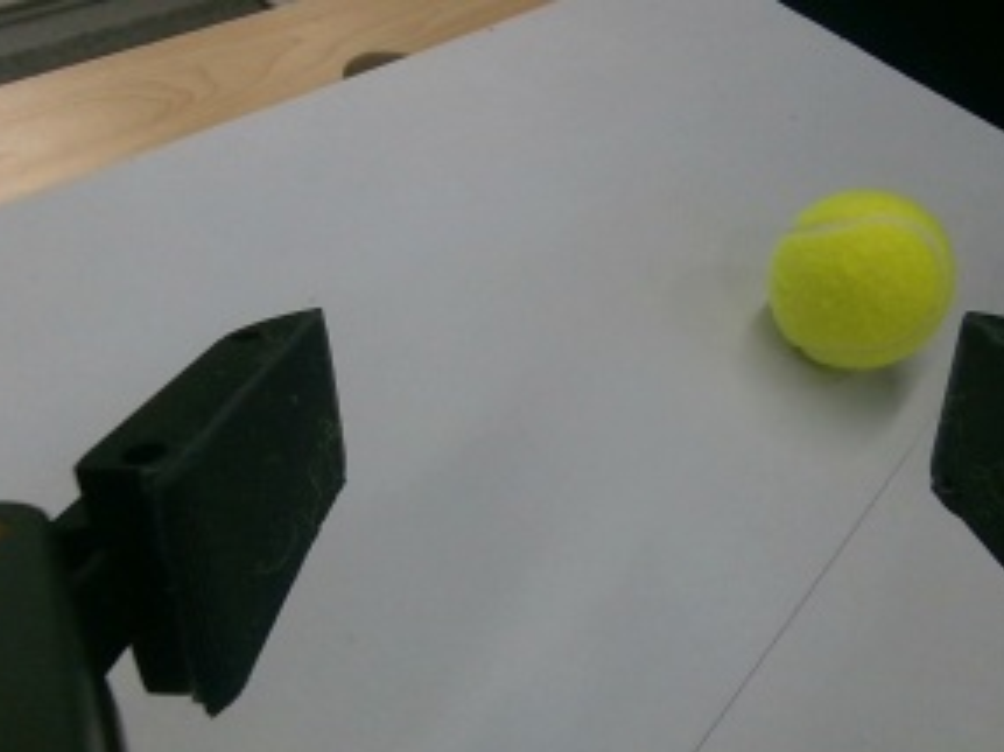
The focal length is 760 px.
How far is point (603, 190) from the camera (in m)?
0.345
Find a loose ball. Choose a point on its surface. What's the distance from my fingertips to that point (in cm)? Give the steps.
Where the fingertips would meet: at (624, 386), depth: about 10.8 cm
Loose ball: at (862, 274), depth: about 26.0 cm
Forward = object depth - fingertip depth = 26.0 - 10.8 = 15.2 cm
Right of the fingertips: about 8.8 cm
Down from the fingertips: about -4.5 cm
Distance = sqrt(forward^2 + right^2 + down^2) = sqrt(15.2^2 + 8.8^2 + (-4.5)^2) = 18.1 cm
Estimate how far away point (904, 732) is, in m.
0.222
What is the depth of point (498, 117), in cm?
36.3
